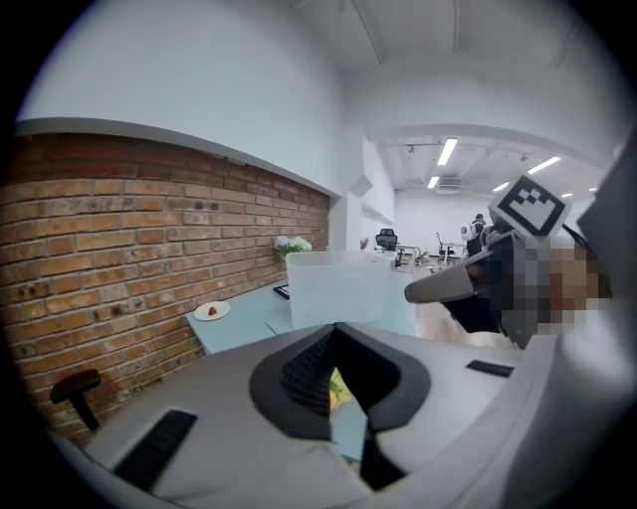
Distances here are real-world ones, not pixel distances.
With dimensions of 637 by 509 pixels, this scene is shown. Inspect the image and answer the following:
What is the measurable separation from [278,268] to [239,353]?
91.7 cm

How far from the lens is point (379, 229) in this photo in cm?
370.1

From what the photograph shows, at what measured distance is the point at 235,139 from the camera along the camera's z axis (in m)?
0.469

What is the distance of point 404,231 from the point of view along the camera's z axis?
4.727 meters

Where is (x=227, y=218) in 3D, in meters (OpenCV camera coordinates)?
(-0.473, -0.154, 0.619)

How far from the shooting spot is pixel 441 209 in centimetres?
417.8

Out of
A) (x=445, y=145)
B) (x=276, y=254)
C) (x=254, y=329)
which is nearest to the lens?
(x=254, y=329)

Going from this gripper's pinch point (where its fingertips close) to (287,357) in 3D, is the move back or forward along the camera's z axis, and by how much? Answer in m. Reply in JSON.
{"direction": "back", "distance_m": 0.047}

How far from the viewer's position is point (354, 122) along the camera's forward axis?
4.025 feet

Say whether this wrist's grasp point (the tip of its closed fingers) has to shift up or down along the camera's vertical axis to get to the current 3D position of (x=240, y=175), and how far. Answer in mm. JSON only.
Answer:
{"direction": "up", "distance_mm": 433}

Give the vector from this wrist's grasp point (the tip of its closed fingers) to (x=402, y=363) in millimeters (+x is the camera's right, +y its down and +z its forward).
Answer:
(25, -3, -57)

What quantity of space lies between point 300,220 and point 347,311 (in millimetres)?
801

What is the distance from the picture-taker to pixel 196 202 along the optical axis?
0.485 metres

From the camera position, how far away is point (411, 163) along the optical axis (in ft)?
10.789

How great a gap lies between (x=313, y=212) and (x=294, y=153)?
20.42 inches

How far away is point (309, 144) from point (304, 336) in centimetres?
111.4

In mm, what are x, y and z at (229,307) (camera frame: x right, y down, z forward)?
(-417, 242, 544)

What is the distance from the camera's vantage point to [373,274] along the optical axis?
0.471m

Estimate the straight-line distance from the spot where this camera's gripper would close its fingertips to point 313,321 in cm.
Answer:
38.7

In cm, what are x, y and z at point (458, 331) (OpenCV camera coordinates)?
(152.2, 94.7, 128.7)

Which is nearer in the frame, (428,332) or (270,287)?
(270,287)

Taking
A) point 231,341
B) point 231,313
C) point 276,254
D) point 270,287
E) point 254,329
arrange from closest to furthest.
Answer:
point 231,341
point 254,329
point 231,313
point 270,287
point 276,254

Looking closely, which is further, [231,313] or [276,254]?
[276,254]

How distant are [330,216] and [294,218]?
0.519 m

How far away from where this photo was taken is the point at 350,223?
146.2 centimetres

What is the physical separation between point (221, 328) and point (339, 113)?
1885 millimetres

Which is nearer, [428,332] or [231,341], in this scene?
[231,341]
